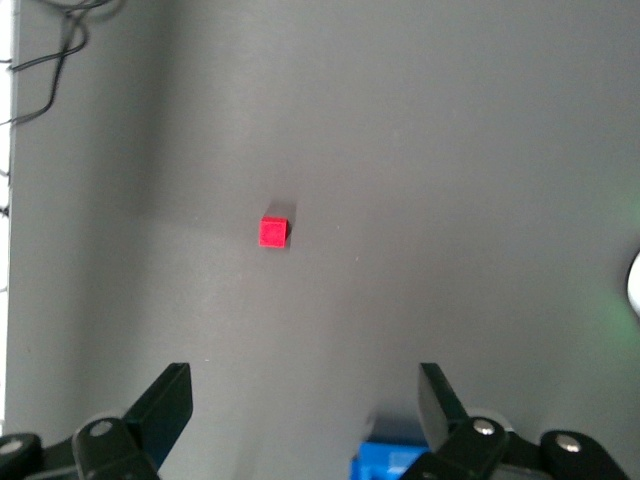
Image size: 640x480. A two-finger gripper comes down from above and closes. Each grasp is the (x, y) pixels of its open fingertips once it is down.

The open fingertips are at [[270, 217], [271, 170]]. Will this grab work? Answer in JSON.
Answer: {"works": false, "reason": "finger_hits_object"}

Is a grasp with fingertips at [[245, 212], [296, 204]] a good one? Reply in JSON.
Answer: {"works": false, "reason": "slips"}

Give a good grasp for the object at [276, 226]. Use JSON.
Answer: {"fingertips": [[255, 228], [293, 229]]}

